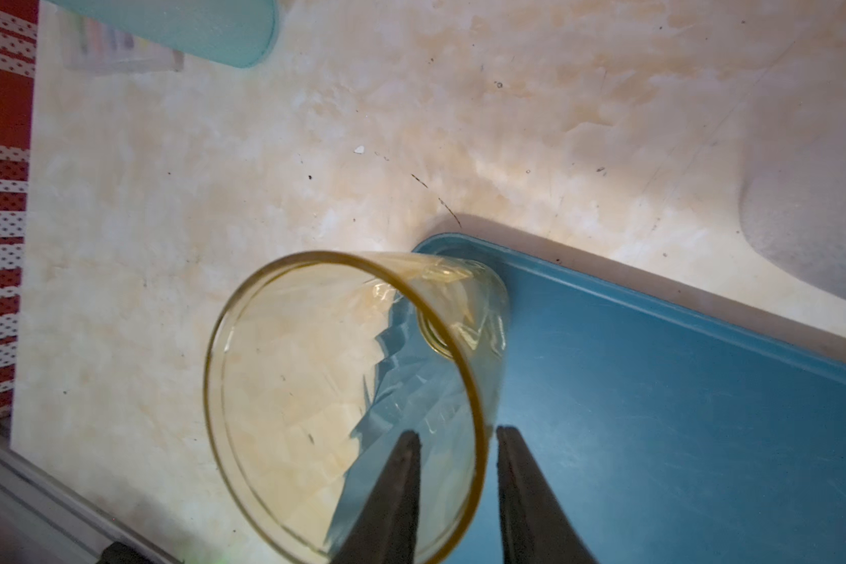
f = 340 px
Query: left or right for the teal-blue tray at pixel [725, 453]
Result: right
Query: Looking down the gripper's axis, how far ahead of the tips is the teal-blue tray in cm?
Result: about 6.7 cm
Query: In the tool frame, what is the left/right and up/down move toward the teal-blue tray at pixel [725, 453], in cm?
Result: 15.1 cm right / 8.7 cm down
